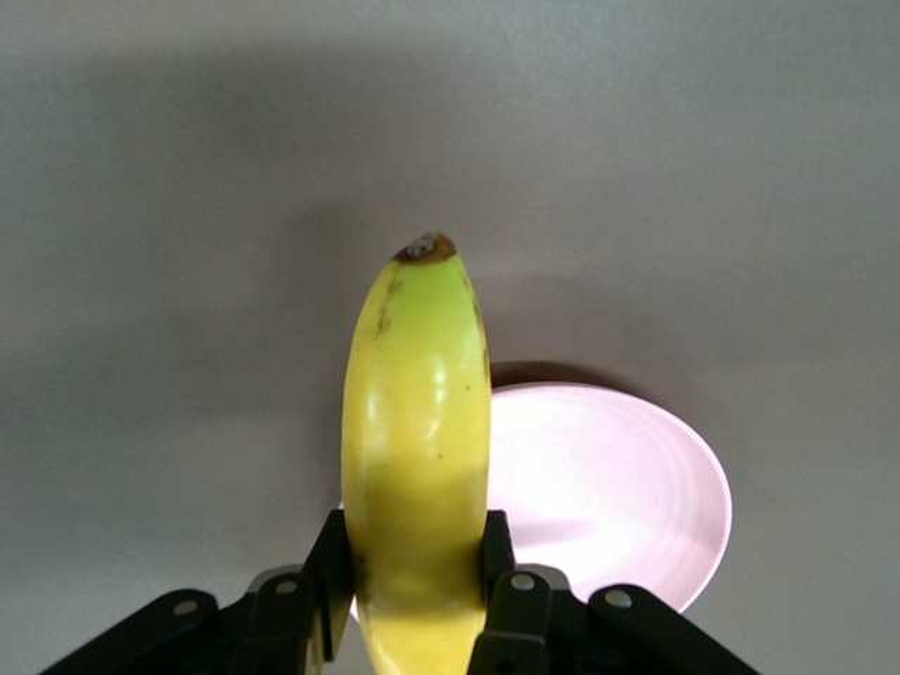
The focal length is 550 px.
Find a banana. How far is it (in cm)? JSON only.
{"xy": [416, 386], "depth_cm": 11.8}
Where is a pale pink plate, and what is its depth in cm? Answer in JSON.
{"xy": [613, 495], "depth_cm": 27.8}
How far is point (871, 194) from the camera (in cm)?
22.2
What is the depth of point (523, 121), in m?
0.202
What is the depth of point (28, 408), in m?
0.243
